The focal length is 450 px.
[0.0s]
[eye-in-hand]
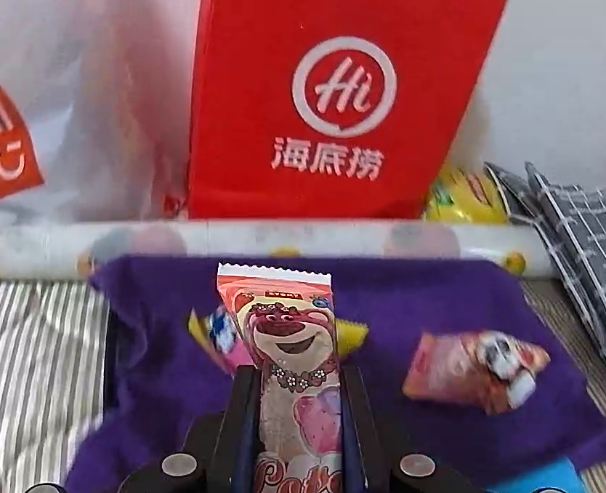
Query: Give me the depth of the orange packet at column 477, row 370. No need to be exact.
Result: Roughly 276 millimetres
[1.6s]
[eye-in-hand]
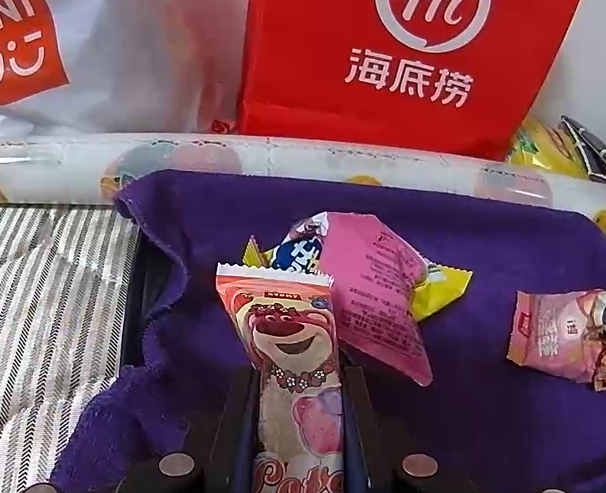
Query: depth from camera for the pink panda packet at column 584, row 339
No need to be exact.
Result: Roughly 204 millimetres
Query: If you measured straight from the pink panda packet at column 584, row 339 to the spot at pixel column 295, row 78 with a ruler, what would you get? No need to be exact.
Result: Roughly 245 millimetres
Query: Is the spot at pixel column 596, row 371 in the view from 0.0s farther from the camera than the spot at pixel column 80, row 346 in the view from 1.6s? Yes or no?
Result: Yes
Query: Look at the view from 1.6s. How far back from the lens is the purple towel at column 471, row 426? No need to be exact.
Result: Roughly 195 millimetres
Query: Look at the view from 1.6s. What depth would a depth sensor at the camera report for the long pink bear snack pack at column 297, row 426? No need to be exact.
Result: Roughly 98 millimetres
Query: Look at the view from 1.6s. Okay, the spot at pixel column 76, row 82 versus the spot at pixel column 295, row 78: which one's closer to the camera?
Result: The spot at pixel column 76, row 82
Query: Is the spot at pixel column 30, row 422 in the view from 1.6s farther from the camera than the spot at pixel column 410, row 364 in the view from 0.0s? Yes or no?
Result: No
